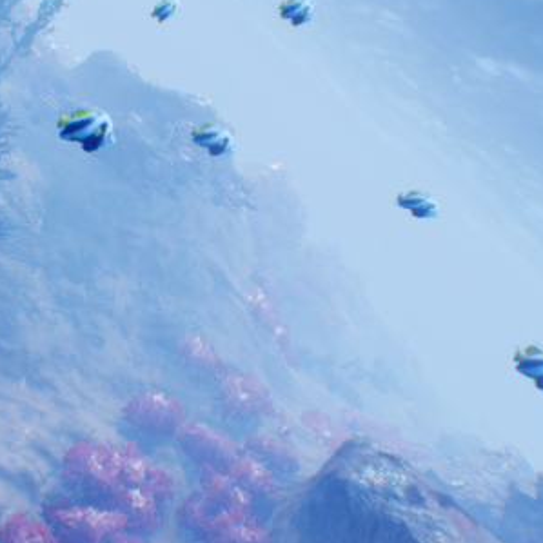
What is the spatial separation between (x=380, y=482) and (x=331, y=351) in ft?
66.3

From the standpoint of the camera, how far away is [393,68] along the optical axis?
33.6 metres

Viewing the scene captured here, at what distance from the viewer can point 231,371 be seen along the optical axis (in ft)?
56.7

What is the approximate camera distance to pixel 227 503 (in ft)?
37.4

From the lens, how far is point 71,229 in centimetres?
1585

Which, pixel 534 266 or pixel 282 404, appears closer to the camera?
pixel 282 404

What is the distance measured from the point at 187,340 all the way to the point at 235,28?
65.6 meters

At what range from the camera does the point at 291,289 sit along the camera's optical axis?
1132 inches

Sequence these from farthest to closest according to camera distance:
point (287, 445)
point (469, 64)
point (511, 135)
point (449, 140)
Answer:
1. point (449, 140)
2. point (511, 135)
3. point (469, 64)
4. point (287, 445)

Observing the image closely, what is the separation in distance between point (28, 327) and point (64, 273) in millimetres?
2372

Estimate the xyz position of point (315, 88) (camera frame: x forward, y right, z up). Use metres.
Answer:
(64.29, 4.21, 20.13)

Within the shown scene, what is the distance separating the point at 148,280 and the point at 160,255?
3.96 feet

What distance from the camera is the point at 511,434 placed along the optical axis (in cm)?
6999

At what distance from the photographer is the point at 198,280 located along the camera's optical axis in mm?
18548

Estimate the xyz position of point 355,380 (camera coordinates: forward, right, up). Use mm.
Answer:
(31096, 3832, -5367)

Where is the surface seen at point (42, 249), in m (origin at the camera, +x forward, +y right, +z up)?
(14.44, -6.06, 0.59)

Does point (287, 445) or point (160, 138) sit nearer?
point (287, 445)

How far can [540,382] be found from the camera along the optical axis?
8064mm

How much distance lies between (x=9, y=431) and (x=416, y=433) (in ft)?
82.5

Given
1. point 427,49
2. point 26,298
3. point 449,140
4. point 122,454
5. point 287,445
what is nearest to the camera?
point 122,454

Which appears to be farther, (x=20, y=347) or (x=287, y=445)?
(x=287, y=445)

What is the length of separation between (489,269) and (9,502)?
8546 centimetres

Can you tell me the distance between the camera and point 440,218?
80127 millimetres
